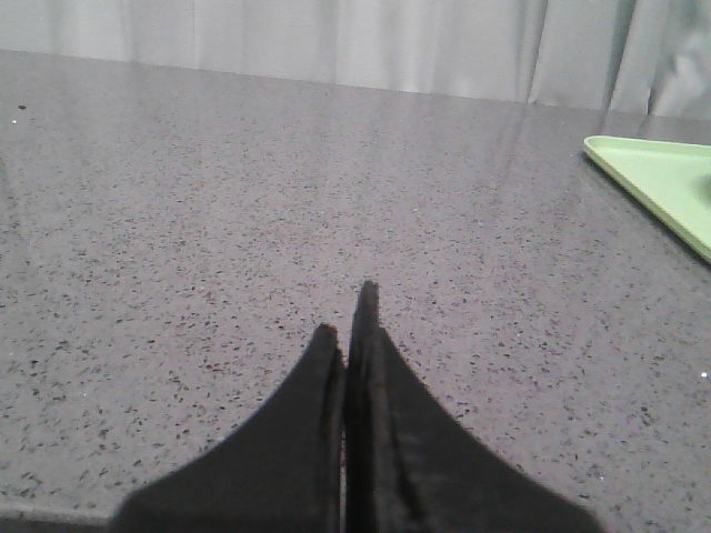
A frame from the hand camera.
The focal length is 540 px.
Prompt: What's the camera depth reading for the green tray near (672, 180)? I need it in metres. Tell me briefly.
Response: The camera is separated from the green tray near (672, 180) by 0.475 m.

